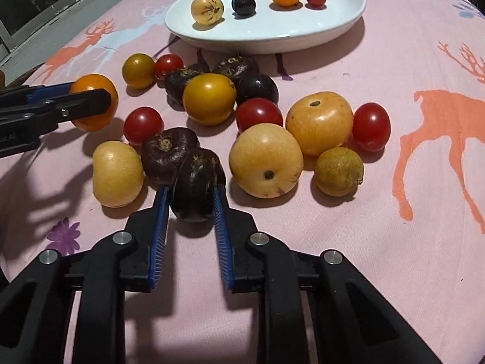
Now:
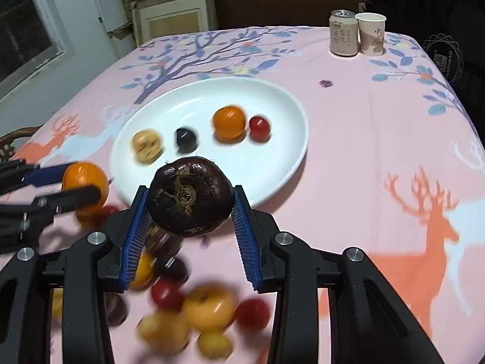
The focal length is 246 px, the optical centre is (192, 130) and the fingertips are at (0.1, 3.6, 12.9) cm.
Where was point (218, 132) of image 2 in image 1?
out of view
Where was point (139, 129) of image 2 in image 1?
out of view
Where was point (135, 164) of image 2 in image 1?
[194, 28]
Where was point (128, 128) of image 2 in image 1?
[181, 2]
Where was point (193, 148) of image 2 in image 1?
[251, 14]
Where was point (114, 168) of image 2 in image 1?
[171, 30]
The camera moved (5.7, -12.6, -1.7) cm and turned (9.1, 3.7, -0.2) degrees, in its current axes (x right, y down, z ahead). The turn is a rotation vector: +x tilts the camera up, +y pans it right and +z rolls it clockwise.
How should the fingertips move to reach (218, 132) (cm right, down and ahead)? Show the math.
Match in image 1: out of view, so can't triangulate
Depth by eye ~ 31.5 cm
Right of the camera = (x - centre x) * depth / focal length = (218 - 192) * 31.5 / 246 = 3.3 cm
Down from the camera = (y - centre y) * depth / focal length = (132 - 130) * 31.5 / 246 = 0.3 cm
From the fingertips = (right, down, depth) - fingertips = (3.3, 0.3, 31.5) - (0.1, 3.6, 12.9) = (3.2, -3.3, 18.6) cm
Between the fingers? no
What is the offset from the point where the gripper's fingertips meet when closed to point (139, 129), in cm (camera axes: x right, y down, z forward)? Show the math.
Match in image 1: out of view, so can't triangulate
Depth by eye ~ 37.5 cm
Right of the camera = (x - centre x) * depth / focal length = (139 - 192) * 37.5 / 246 = -8.1 cm
Down from the camera = (y - centre y) * depth / focal length = (129 - 130) * 37.5 / 246 = -0.2 cm
From the fingertips = (right, down, depth) - fingertips = (-8.1, -0.2, 37.5) - (0.1, 3.6, 12.9) = (-8.2, -3.8, 24.6) cm
Between the fingers? no
